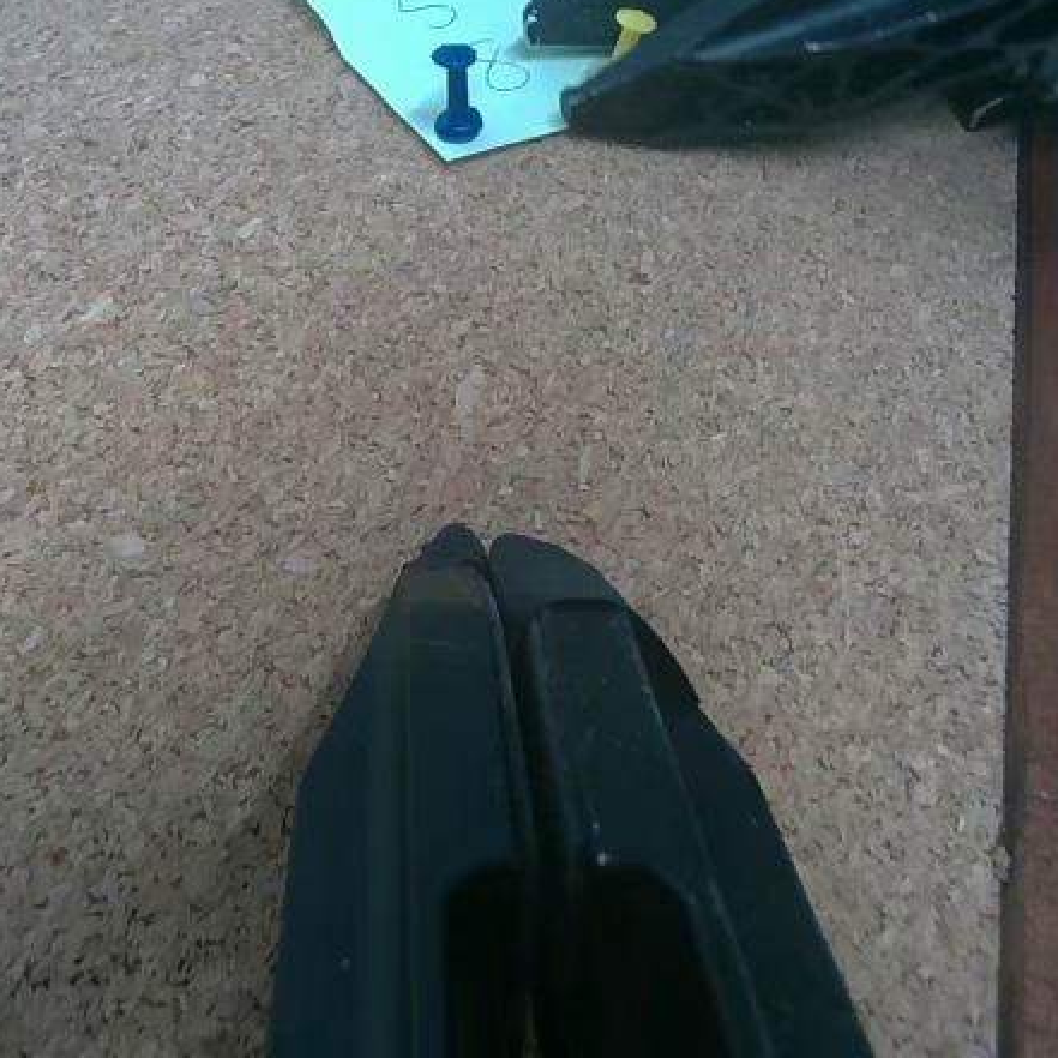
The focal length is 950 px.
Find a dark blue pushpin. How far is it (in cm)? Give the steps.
Location: (461, 123)
Edges: (455, 44), (458, 142)
Span in pixels = sqrt((458 - 455)^2 + (142 - 44)^2) = 98 px
Physical span ≈ 1.4 cm
Depth = focal length * physical span / span in pixels = 950 * 1.4 / 98 = 13.6 cm
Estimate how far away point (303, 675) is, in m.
0.098
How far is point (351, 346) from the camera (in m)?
0.124
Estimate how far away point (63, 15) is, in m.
0.157
